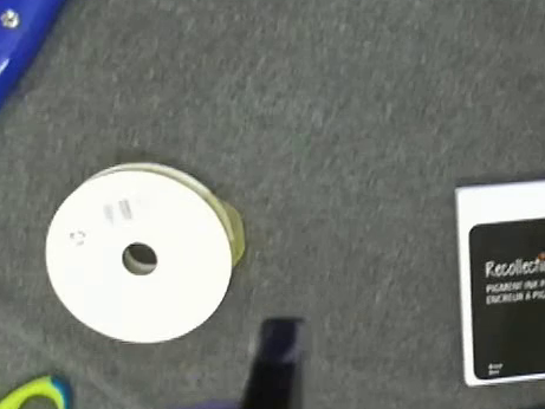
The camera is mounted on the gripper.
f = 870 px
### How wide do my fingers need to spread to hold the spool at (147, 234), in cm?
About 10.0 centimeters

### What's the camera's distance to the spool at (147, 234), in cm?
About 47.5 centimeters

